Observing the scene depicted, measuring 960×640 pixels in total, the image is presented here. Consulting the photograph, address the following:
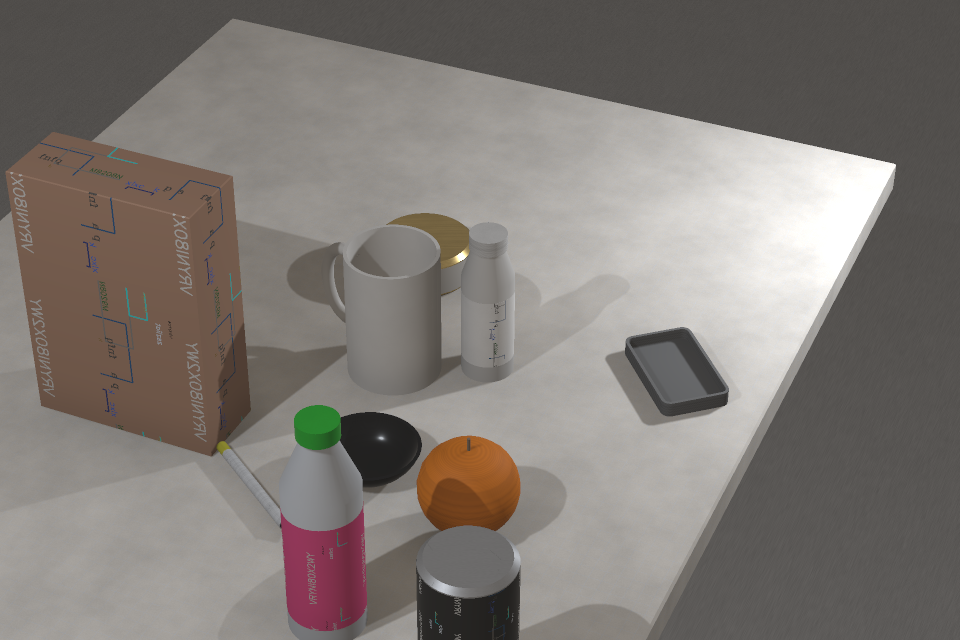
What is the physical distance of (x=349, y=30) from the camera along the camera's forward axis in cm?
375.0

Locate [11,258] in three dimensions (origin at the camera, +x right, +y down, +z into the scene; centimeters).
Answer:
(-40.5, -5.3, 178.4)

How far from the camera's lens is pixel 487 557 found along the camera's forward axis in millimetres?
1300

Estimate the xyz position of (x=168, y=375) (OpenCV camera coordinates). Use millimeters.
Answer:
(-232, 41, 1538)

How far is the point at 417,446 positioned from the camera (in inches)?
60.81

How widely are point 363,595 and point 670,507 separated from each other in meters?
0.256

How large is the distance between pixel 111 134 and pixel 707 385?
0.656 metres

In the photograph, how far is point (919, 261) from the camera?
3.155 meters

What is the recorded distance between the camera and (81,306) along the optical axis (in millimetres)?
1536

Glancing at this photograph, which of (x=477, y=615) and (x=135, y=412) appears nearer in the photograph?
(x=477, y=615)

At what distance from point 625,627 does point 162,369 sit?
396 millimetres

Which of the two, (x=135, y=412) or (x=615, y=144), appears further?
(x=615, y=144)

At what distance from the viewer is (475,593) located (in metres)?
1.277

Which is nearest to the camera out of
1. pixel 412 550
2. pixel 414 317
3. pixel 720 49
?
pixel 412 550

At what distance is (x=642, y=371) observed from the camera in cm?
164.0

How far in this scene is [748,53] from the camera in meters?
3.687

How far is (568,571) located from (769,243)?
0.461 metres
